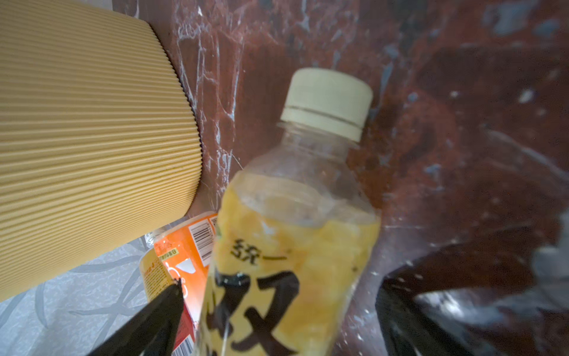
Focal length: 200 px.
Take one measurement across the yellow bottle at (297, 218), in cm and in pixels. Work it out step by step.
Actual size ≈ 5.7 cm
Opposite edges: (221, 205), (378, 233)
Apparent size = sqrt((378 - 221)^2 + (233 - 205)^2) = 159 px
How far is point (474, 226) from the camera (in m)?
0.066
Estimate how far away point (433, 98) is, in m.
0.066
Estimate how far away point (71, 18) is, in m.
0.160
